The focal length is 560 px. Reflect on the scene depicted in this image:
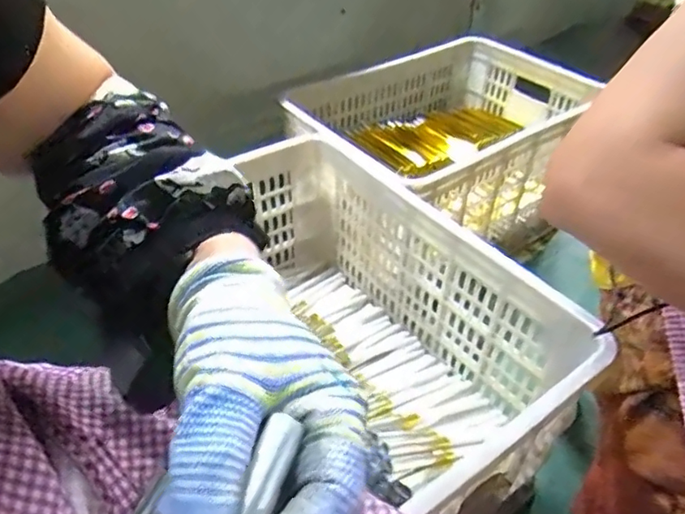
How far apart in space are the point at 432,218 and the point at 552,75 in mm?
498

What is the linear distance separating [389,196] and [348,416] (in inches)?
21.78

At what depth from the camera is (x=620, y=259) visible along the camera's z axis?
1.173ft

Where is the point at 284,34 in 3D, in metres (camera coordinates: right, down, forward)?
(-0.135, -0.517, 1.295)

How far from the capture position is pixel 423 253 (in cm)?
72.8

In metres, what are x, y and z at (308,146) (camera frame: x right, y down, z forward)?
(-0.050, -0.165, 0.835)

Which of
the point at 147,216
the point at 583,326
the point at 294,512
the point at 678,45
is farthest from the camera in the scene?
the point at 583,326

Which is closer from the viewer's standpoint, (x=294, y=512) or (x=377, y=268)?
(x=294, y=512)

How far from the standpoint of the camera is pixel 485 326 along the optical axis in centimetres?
69.5

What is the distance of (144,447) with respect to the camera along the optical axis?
324mm

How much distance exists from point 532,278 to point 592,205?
27.5 cm

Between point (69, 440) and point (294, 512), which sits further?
point (69, 440)

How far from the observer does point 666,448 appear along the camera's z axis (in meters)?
0.530

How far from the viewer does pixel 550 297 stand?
60.2 cm

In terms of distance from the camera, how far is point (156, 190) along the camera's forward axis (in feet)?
0.904

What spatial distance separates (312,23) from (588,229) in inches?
40.48

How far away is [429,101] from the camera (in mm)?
1142

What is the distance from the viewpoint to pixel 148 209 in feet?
0.898

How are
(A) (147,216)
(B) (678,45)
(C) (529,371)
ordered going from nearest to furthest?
(A) (147,216) → (B) (678,45) → (C) (529,371)

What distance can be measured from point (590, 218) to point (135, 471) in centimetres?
31.3

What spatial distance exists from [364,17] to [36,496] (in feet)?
3.720

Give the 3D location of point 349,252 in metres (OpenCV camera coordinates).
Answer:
(0.011, -0.006, 0.888)

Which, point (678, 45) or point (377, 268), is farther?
point (377, 268)
